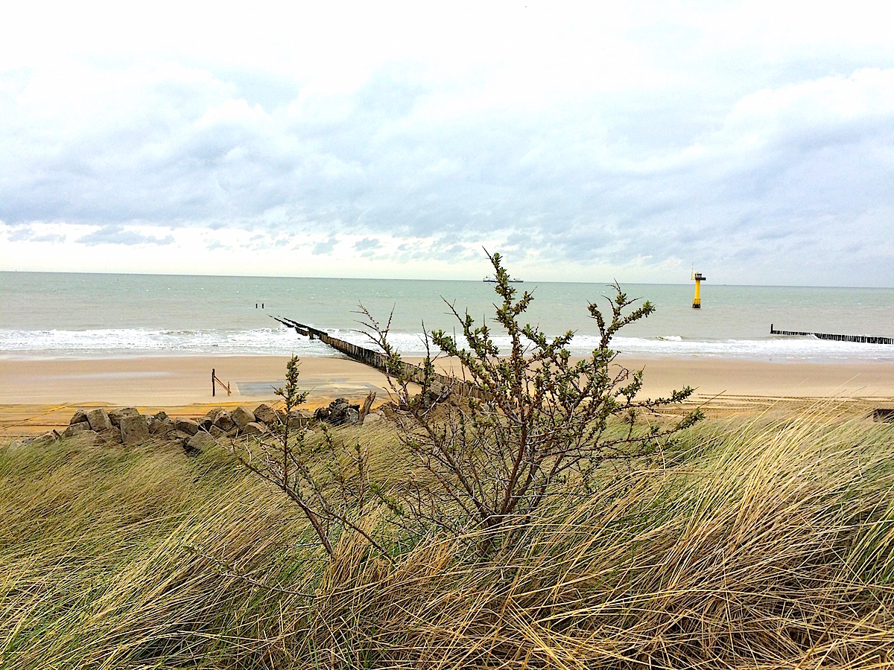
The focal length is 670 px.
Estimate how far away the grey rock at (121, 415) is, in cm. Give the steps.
Opposite edges: (111, 423), (135, 407)
True span: about 37.1 cm
Span in the image = sqrt((135 - 111)^2 + (423 - 407)^2) = 29 px
Distance = focal length * true span / span in the image = 670 * 37.1 / 29 = 857.1 cm
